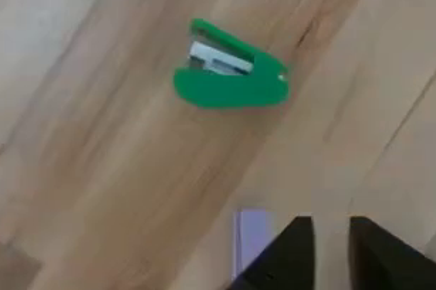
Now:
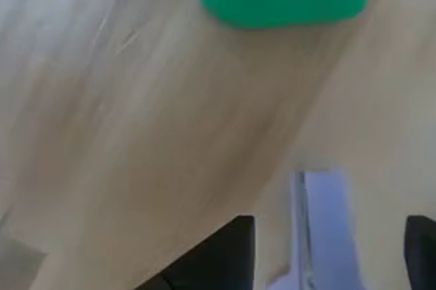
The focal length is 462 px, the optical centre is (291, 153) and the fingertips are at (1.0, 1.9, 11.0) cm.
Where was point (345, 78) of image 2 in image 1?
[275, 145]
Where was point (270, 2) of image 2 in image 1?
[222, 91]
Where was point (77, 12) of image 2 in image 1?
[87, 89]
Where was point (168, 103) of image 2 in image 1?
[146, 155]
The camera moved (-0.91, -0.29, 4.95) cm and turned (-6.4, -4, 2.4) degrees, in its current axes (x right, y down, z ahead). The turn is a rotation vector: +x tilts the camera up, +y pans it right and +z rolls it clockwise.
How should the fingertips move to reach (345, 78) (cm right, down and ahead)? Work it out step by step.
Same point in image 1: (275, 145)
Lens distortion: small
Without the rotation = (275, 145) rotated by (6.4, 4, -2.4) degrees = (306, 93)
Disparity in x = 306 − 345 = -39 px
Pixels from centre = 306 − 291 = 15 px
Depth = (focal length × move right − pixels from centre × move ahead) / disparity = (462 × (-0.91) − 15 × 4.95) / (-39) = (-420.42 − 74.25) / (-39) = -494.67 / (-39) = 12.7 cm
Right of the camera = (x − centre x) × depth / focal length = (345 − 291) × 12.7 / 462 = 1.5 cm
Down from the camera = (y − centre y) × depth / focal length = (78 − 153) × 12.7 / 462 = -2.1 cm
From the fingertips = (right, down, depth) − fingertips = (1.5, -2.1, 12.7) − (1.0, 1.9, 11.0) = (0.5, -4.0, 1.7) cm
Between the fingers? no
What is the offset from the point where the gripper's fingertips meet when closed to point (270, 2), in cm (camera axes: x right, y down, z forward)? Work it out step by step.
Same point in image 1: (222, 91)
Lens distortion: small
Without the rotation = (222, 91) rotated by (6.4, 4, -2.4) degrees = (250, 41)
Disparity in y = 41 − 2 = 39 px
Pixels from centre = 41 − 153 = -112 px
Depth = (focal length × move down − pixels from centre × move ahead) / disparity = (462 × (-0.29) − (-112) × 4.95) / 39 = (-133.98 − (-554.4)) / 39 = 420.42 / 39 = 10.8 cm
Right of the camera = (x − centre x) × depth / focal length = (270 − 291) × 10.8 / 462 = -0.5 cm
Down from the camera = (y − centre y) × depth / focal length = (2 − 153) × 10.8 / 462 = -3.5 cm
From the fingertips = (right, down, depth) − fingertips = (-0.5, -3.5, 10.8) − (1.0, 1.9, 11.0) = (-1.5, -5.4, -0.2) cm
Between the fingers? no
